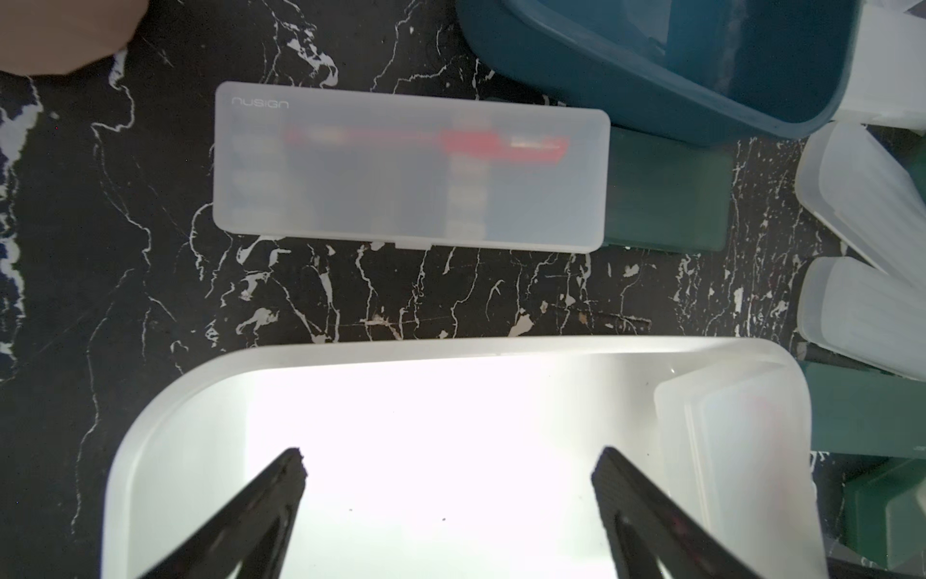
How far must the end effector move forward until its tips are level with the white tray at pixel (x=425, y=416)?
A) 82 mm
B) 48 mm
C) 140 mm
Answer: A
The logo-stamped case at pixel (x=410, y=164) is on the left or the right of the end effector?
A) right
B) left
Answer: B
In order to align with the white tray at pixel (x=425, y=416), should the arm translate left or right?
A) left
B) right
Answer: A
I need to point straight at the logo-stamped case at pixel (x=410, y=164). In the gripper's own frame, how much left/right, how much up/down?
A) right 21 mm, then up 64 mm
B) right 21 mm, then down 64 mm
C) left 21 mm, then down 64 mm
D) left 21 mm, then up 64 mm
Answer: D
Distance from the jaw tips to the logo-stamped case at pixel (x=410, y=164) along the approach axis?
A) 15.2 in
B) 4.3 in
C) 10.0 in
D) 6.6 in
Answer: B
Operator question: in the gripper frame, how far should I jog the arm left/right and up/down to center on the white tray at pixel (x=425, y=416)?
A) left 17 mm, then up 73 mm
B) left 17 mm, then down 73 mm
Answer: B
